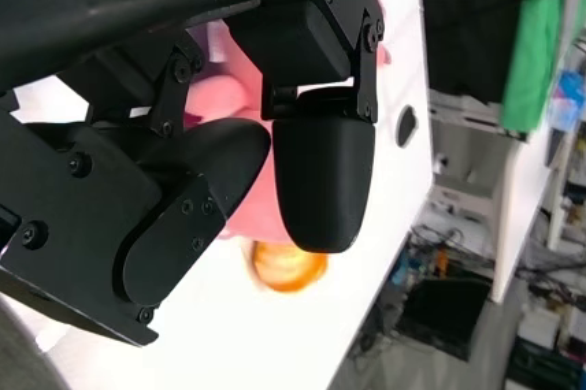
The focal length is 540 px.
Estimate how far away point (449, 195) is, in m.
1.556
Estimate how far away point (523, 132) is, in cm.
107.2
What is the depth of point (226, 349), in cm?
48.4
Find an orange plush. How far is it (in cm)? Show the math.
Pixel: (289, 266)
Edge pixels: (248, 257), (320, 278)
Span in the image = √((320 - 248)² + (278 - 257)²) = 75 px
Physical span ≈ 6.9 cm
Depth = focal length × physical span / span in the image = 540 × 6.9 / 75 = 49.7 cm
